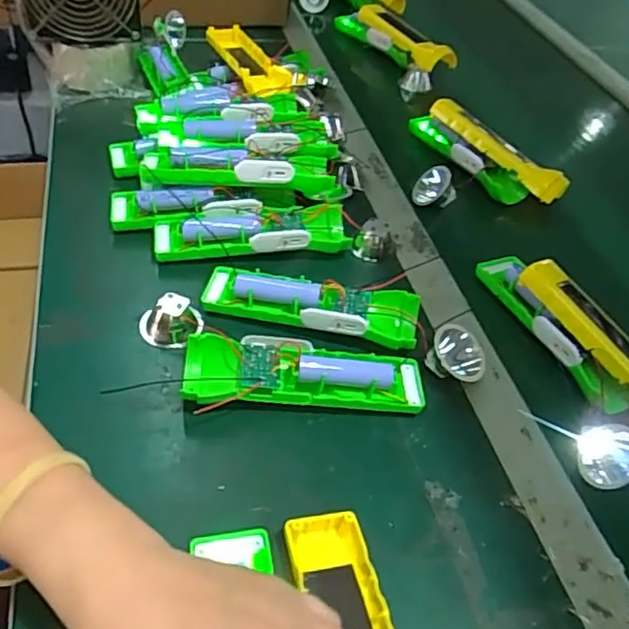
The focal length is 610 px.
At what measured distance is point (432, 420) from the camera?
0.430 metres

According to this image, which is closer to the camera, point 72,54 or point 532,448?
point 532,448

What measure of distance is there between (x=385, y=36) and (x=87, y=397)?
2.135ft

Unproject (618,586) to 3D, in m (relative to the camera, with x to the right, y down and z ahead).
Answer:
(0.178, 0.159, 0.359)

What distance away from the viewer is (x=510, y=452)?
0.412 meters

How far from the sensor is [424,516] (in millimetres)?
379

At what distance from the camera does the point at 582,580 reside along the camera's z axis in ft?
1.182

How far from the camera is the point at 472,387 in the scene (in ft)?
1.456

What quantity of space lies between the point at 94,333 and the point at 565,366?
1.161 ft

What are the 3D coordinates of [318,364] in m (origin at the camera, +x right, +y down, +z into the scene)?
(0.003, 0.034, 0.416)

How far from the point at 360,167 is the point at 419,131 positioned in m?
0.128

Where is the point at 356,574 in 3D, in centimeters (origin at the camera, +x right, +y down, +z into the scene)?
(2.3, 14.5, 34.2)

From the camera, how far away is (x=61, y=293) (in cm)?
47.6

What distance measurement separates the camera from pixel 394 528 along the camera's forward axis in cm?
36.9

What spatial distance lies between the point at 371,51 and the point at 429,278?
501 millimetres

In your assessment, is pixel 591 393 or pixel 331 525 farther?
pixel 591 393

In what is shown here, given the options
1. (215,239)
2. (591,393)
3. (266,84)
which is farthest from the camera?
(266,84)

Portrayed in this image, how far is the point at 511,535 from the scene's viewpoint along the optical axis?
14.83 inches

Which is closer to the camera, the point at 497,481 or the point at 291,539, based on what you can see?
the point at 291,539

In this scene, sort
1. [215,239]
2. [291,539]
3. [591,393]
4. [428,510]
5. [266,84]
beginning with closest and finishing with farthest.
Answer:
[291,539], [428,510], [591,393], [215,239], [266,84]

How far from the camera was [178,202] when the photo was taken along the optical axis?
52.3cm

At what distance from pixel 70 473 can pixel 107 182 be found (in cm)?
39.1

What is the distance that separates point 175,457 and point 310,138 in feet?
1.076
